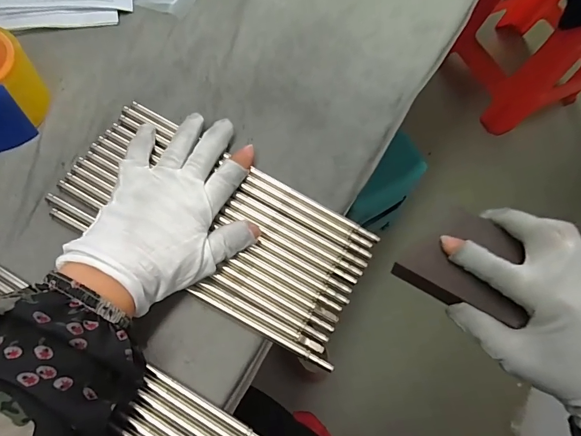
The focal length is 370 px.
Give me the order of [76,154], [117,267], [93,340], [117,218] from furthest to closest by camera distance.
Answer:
[76,154] → [117,218] → [117,267] → [93,340]

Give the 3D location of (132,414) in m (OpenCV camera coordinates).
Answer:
(-0.103, 0.127, 0.231)

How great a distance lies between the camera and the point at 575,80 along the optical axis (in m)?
1.420

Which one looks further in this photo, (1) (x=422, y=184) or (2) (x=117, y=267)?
(1) (x=422, y=184)

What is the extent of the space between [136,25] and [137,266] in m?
0.270

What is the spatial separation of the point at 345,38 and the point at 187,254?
0.919ft

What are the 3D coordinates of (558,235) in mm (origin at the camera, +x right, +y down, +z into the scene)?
(179, 12, 264)

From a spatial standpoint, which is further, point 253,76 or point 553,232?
point 253,76

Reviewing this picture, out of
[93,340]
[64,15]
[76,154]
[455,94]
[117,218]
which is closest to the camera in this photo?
[93,340]

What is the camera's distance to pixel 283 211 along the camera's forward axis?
300mm

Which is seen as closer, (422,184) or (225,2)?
(225,2)

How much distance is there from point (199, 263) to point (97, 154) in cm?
14.0

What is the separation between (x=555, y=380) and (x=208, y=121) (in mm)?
314

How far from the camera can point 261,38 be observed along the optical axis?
371mm

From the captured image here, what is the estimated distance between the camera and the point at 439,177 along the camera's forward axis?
4.968 ft

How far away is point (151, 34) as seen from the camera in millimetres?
360

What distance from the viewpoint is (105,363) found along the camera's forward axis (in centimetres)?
19.2

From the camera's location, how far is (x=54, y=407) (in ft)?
0.560

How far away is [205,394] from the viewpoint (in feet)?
0.804

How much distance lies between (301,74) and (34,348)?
12.01 inches

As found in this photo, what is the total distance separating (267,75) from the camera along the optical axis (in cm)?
35.6

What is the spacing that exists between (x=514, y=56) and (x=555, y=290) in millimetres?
1822

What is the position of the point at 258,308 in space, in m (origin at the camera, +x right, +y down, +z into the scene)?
(-0.024, 0.066, 0.268)
